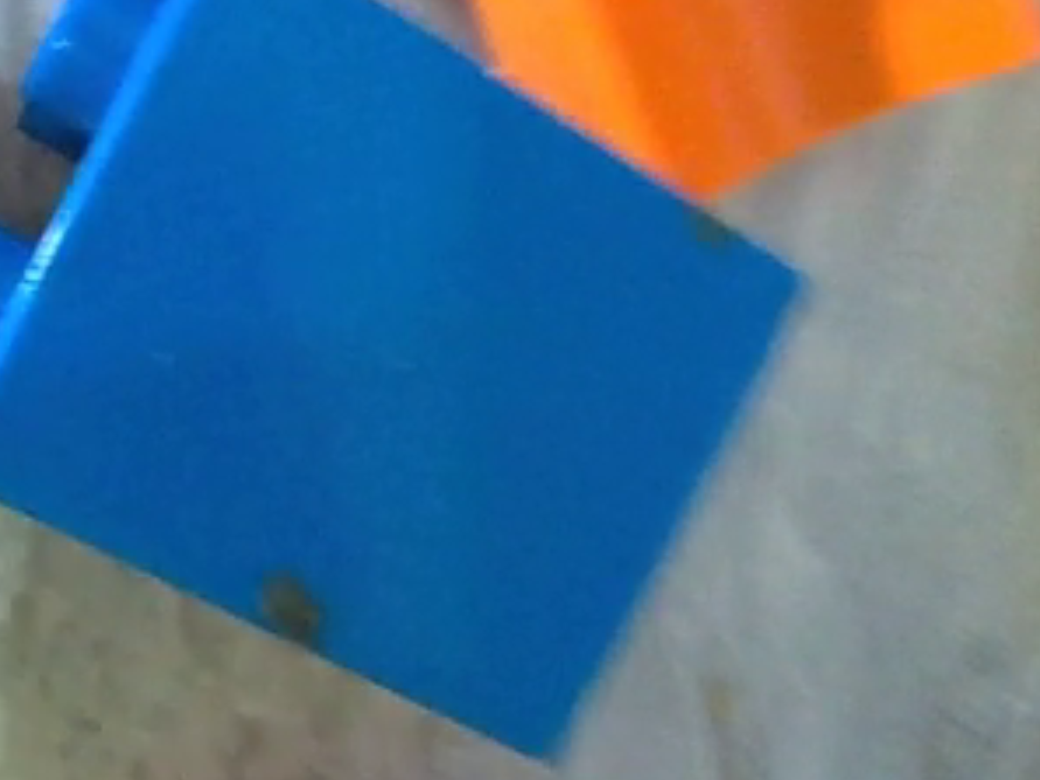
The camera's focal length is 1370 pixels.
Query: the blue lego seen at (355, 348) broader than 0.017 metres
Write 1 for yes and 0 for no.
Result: 1
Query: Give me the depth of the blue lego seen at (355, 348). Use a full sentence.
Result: In this image, the depth of the blue lego seen at (355, 348) is roughly 7.1 centimetres.
